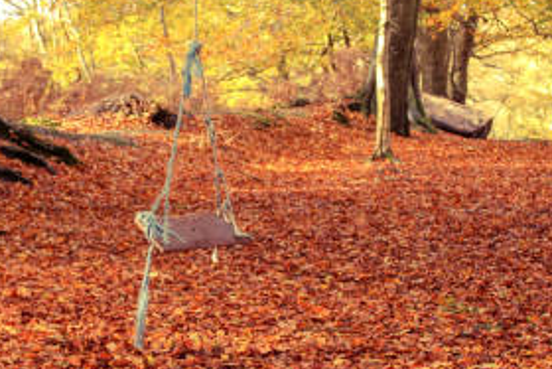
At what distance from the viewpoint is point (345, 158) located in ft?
49.9

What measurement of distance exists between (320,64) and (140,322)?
19791 mm

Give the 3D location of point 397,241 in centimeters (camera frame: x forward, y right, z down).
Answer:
(852, 116, 56)

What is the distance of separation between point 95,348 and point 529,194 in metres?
7.02

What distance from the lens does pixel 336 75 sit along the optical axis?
76.0 ft

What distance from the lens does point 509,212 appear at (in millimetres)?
9746

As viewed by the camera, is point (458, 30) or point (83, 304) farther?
point (458, 30)

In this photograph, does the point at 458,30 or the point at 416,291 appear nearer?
the point at 416,291

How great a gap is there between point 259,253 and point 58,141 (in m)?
6.48

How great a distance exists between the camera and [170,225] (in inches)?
236

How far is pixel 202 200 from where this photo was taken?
35.3ft

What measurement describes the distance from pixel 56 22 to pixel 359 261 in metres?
21.9

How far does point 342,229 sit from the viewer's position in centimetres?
911

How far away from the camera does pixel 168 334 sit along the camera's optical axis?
18.6 feet

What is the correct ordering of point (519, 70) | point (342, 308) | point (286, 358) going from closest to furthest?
point (286, 358) < point (342, 308) < point (519, 70)

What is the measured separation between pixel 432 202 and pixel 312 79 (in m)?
13.8

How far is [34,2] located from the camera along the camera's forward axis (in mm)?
25730

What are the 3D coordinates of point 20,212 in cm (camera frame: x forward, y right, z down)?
(951, -288, 31)

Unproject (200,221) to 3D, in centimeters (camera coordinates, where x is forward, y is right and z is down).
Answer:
(610, -54, 27)

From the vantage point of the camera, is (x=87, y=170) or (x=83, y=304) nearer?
(x=83, y=304)

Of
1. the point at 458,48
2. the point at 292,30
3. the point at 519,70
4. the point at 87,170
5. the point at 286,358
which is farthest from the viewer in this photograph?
the point at 519,70

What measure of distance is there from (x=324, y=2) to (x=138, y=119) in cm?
529

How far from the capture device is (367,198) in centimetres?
1089
